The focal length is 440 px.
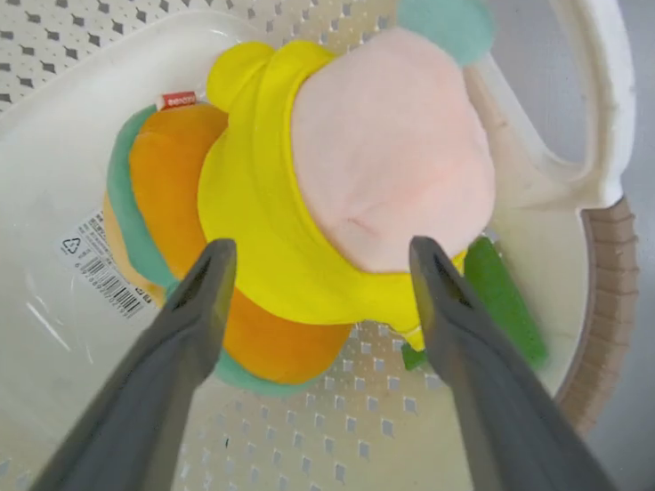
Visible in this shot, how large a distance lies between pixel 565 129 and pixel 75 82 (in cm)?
32.5

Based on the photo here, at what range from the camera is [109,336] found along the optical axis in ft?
0.818

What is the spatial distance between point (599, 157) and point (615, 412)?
353 mm

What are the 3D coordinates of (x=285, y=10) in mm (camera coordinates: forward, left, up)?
(190, 18, 102)

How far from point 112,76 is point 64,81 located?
2.4 centimetres

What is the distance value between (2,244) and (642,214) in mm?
444

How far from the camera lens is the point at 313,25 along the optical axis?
0.184 m

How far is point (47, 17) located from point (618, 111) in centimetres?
24.1

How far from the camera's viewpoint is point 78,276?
9.44 inches

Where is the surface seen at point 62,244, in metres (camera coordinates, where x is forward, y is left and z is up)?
(0.235, 0.143, 0.001)

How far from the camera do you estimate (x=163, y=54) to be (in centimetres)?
23.7

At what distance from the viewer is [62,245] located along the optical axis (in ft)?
0.772

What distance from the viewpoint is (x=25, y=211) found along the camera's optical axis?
0.228 meters

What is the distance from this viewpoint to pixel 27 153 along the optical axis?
225 millimetres

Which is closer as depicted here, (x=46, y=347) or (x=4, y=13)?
(x=4, y=13)

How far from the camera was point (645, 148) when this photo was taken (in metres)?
0.341

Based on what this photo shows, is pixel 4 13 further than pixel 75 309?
No

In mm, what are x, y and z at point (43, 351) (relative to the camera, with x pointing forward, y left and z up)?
(242, 159, -59)

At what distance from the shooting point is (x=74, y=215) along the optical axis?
0.234 metres

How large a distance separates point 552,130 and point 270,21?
22.7 centimetres
